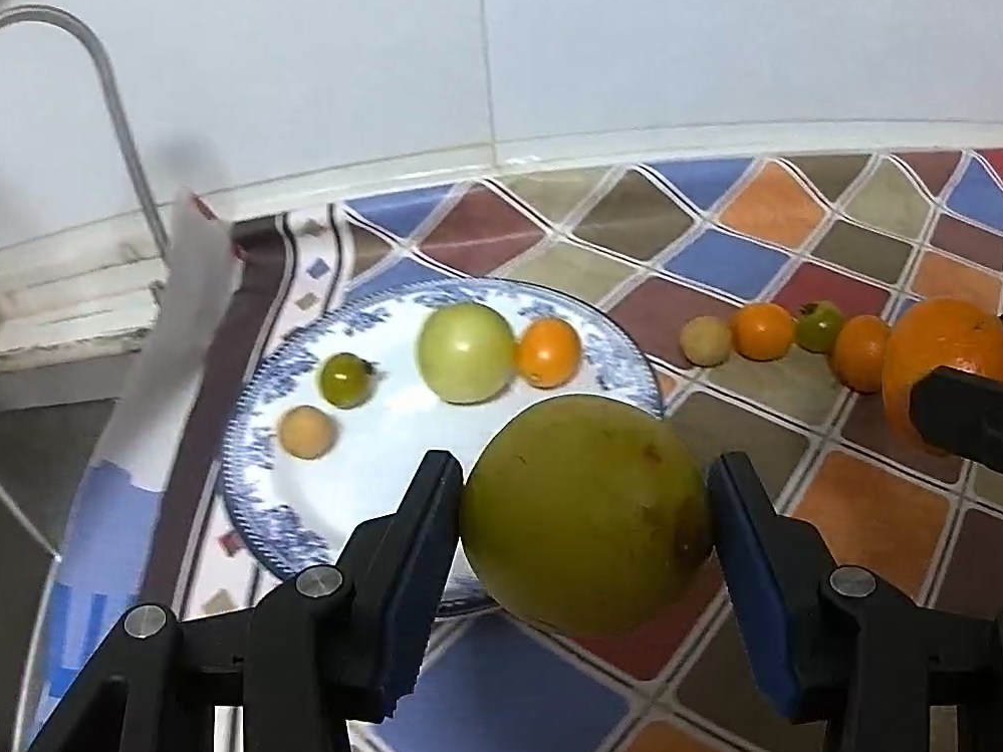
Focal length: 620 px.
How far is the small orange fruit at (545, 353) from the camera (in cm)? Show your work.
Physical span ≈ 3.4 cm
Opposite edges: (515, 353), (582, 353)
Span in pixels = 582 - 515 = 67 px
Depth = focal length × physical span / span in pixels = 620 × 3.4 / 67 = 31.5 cm
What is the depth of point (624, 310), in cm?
37.1
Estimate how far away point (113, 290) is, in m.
0.40
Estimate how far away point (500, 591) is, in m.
0.10
